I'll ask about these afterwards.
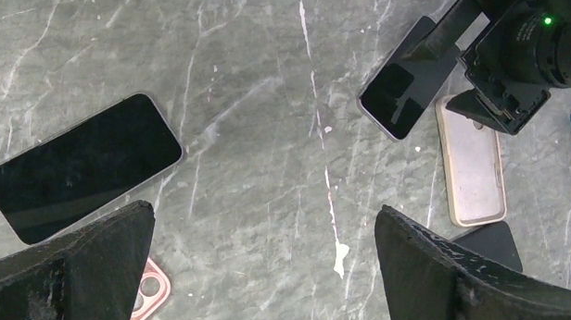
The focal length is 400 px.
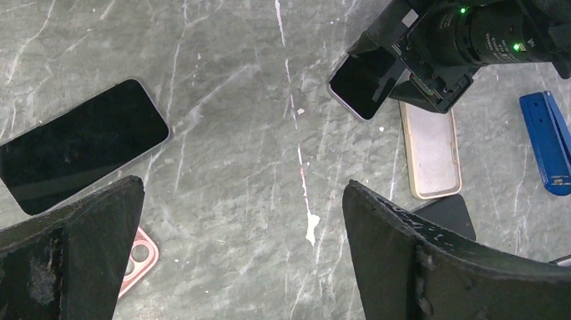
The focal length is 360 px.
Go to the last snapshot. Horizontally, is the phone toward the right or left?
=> left
